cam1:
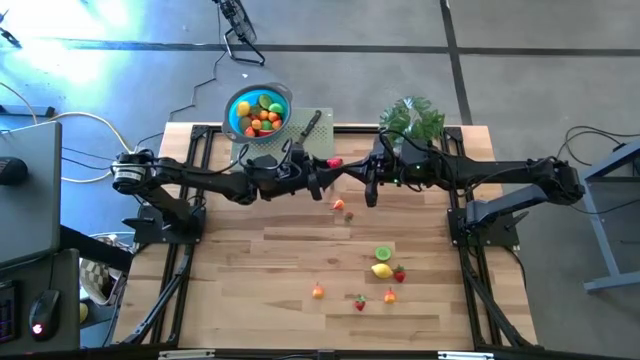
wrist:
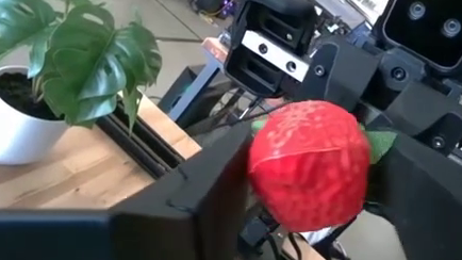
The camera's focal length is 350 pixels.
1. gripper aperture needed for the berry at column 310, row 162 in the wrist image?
Approx. 0.034 m.
